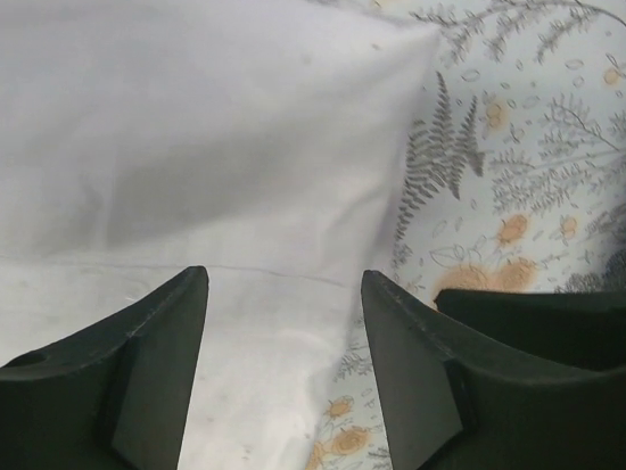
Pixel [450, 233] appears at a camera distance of eleven inches.
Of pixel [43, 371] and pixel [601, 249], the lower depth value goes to pixel [43, 371].
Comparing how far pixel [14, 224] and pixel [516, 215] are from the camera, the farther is pixel [516, 215].
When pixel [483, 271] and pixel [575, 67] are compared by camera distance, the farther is pixel [483, 271].
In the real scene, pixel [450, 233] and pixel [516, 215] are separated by two inches, point to point.
